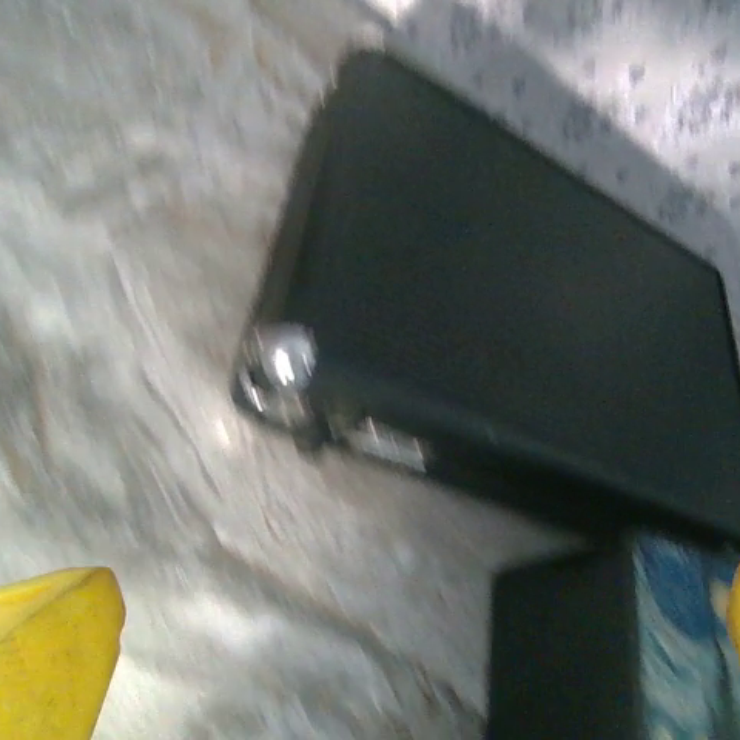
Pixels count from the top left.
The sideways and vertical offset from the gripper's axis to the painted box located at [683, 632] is 10.1 cm right and 11.4 cm down.
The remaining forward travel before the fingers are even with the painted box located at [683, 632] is 9.0 cm.
